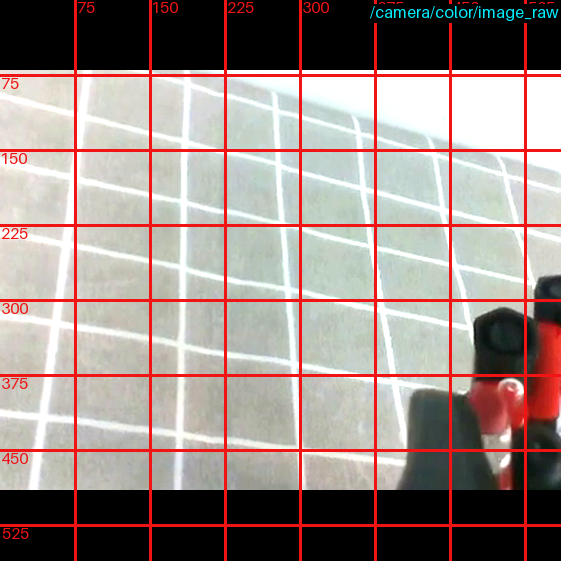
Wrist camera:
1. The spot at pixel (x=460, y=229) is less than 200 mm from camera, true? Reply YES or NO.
NO
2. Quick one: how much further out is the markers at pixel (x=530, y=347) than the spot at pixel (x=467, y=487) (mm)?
122 mm
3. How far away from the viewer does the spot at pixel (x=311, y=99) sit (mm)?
490 mm
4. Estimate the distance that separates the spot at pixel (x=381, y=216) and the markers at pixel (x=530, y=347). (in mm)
247 mm
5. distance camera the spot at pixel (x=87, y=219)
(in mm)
374 mm
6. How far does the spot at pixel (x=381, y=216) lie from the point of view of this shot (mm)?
449 mm
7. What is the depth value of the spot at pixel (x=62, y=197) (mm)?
376 mm
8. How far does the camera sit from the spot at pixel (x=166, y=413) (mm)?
328 mm
